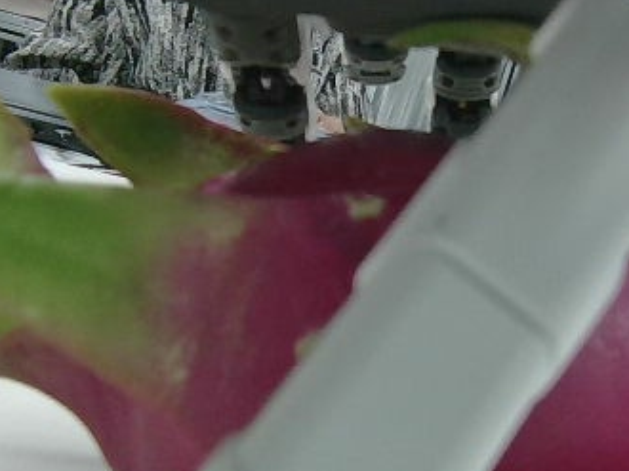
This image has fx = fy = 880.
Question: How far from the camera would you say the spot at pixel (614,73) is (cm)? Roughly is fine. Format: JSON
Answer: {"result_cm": 7}

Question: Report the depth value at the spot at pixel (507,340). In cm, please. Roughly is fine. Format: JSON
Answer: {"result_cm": 7}

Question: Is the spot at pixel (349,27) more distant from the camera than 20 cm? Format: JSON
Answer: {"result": false}

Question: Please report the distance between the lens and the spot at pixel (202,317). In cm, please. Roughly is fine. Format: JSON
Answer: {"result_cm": 10}

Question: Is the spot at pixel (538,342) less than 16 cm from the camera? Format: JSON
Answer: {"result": true}

